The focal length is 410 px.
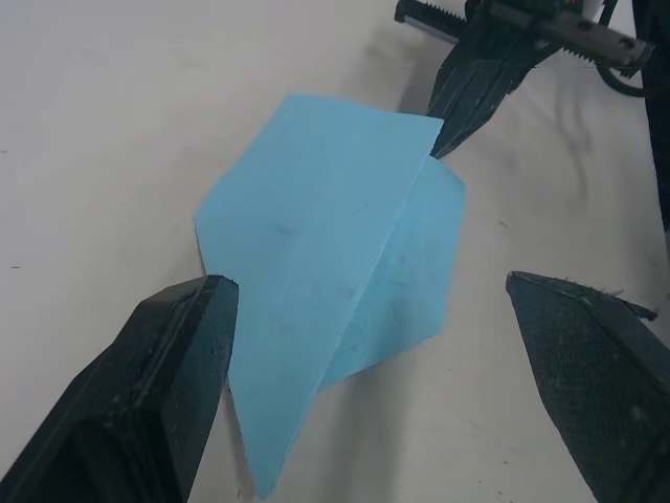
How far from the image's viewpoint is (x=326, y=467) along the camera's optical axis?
0.13m

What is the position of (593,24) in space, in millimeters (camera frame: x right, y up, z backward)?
(113, 99, -178)

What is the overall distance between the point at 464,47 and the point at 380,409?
0.16m

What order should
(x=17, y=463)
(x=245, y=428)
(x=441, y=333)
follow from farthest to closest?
1. (x=441, y=333)
2. (x=245, y=428)
3. (x=17, y=463)

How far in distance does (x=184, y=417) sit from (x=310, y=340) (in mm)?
58

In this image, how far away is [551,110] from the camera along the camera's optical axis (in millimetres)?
265

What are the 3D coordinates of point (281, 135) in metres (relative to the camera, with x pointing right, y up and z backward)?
(-0.024, 0.051, -0.184)

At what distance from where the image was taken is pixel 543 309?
0.09 m

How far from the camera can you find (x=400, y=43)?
0.26 m

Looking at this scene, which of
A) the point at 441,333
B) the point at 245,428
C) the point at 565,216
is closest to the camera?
the point at 245,428

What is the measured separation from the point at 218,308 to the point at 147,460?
31 millimetres

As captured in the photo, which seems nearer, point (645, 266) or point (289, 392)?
point (289, 392)

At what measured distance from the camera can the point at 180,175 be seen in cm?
16.9

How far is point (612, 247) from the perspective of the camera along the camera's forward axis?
0.22 metres

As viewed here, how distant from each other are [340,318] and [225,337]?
0.04 m

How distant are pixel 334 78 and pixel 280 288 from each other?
0.15 metres

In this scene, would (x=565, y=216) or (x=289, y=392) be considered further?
(x=565, y=216)

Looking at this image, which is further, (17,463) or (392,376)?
(392,376)

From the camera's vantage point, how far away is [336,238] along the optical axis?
13.9 centimetres

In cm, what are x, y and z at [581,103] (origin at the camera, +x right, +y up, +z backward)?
(16.8, 10.0, -27.8)

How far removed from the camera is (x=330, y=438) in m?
0.13

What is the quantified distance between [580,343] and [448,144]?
0.401 feet

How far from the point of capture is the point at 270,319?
125 mm
